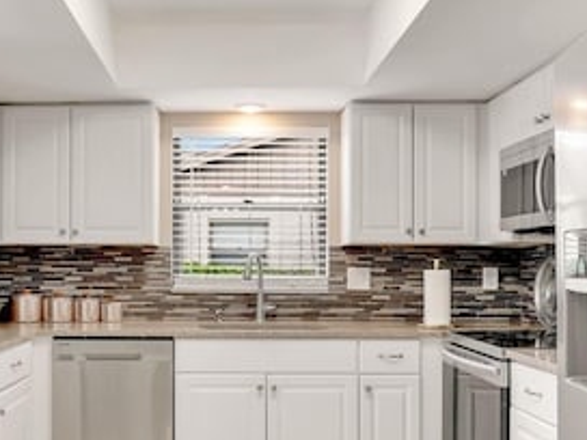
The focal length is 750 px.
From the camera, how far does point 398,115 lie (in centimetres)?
418

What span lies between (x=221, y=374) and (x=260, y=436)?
37 centimetres

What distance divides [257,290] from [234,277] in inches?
6.8

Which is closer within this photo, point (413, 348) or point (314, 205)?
point (413, 348)

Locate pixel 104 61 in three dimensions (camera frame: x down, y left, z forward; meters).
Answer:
(-0.72, 0.86, 3.38)

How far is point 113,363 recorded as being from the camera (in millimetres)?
3681

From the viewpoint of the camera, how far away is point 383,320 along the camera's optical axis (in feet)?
14.7

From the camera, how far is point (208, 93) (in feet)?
13.0

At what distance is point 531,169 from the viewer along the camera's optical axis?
346cm

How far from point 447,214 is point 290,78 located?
3.75ft

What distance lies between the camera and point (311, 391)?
12.4 feet

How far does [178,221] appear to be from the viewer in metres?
4.46

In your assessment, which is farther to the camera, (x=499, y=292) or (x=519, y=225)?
(x=499, y=292)

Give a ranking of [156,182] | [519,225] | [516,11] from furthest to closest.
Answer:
[156,182] → [519,225] → [516,11]

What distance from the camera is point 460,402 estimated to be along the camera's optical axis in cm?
347

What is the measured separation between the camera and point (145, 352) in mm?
3700

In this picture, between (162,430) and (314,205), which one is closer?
(162,430)

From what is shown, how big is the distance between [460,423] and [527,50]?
1.64 meters

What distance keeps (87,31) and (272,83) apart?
3.59 ft

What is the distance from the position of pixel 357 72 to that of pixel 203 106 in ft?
3.17

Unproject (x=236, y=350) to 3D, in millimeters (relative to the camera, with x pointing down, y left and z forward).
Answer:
(658, 295, 3754)

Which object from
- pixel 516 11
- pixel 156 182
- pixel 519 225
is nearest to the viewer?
pixel 516 11

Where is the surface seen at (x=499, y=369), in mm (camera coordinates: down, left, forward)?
(600, -804, 3084)
